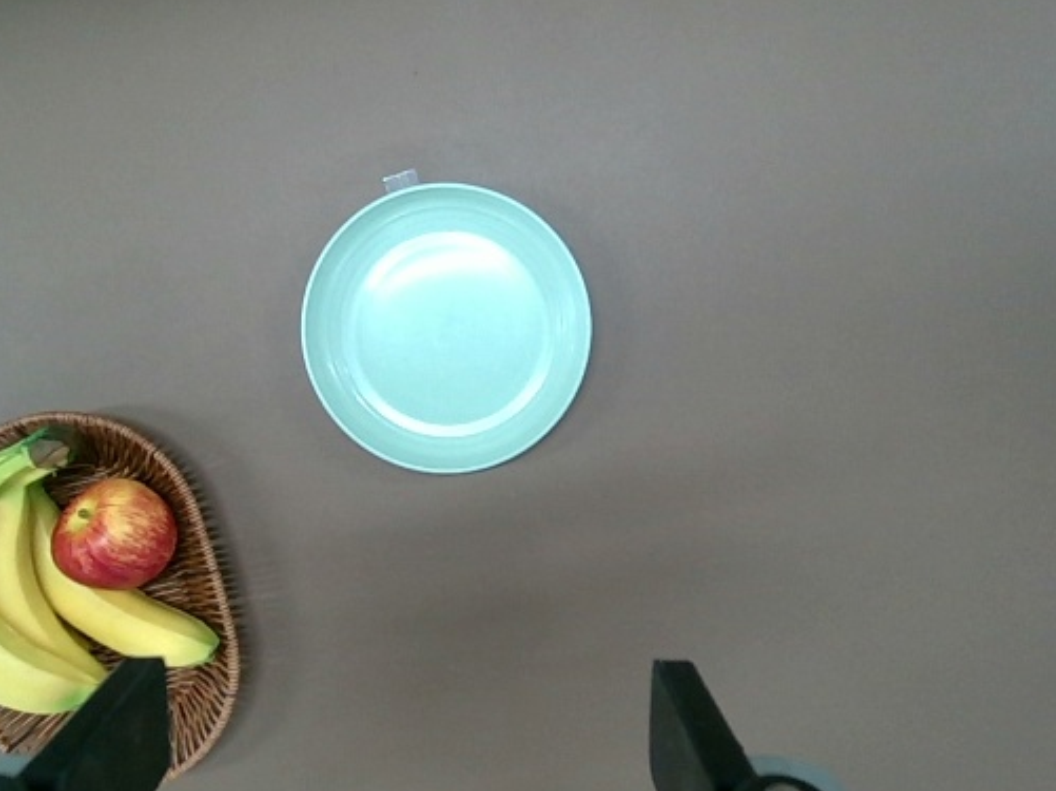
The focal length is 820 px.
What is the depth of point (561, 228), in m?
0.572
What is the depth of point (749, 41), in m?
0.557
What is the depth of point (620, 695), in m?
0.589
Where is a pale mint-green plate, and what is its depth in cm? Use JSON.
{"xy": [445, 304], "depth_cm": 57.4}
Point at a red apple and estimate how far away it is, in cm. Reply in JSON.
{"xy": [112, 543], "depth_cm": 53.1}
